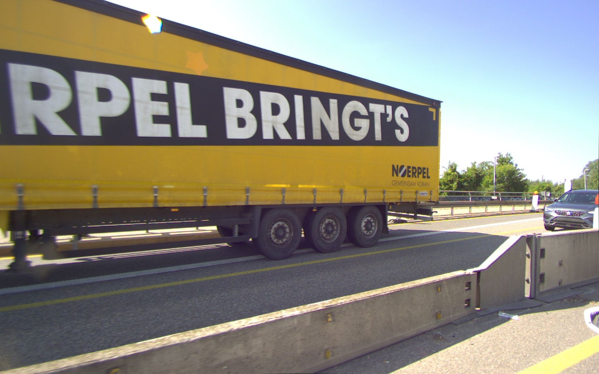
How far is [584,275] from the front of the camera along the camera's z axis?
5070 millimetres

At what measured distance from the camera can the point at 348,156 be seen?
725cm

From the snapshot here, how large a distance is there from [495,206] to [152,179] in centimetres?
2463

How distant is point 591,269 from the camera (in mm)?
5254

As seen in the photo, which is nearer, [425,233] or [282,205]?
[282,205]

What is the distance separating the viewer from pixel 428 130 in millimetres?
9057

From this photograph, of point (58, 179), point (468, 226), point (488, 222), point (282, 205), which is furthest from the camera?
point (488, 222)

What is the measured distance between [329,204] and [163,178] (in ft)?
13.1

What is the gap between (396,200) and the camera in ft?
27.1

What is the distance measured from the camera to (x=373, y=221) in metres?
8.02

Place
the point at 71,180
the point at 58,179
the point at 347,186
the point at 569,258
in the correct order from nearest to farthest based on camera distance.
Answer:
the point at 58,179 < the point at 71,180 < the point at 569,258 < the point at 347,186

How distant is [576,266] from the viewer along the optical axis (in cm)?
498

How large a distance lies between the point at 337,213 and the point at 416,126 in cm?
330

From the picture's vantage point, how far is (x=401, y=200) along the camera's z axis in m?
8.46

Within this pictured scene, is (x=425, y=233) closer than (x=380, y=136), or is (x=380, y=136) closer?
(x=380, y=136)

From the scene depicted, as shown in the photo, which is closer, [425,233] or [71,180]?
[71,180]

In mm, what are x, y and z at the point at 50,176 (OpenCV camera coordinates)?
(-3329, -165, 4073)

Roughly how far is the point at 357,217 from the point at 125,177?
514 cm

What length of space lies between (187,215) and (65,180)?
181 centimetres

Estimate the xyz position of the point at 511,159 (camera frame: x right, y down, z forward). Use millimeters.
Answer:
(22628, -3115, 33173)

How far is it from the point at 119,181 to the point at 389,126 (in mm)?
6320

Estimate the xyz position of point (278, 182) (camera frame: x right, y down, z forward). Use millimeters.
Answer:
(-476, -125, 6162)

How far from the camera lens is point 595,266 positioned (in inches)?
209
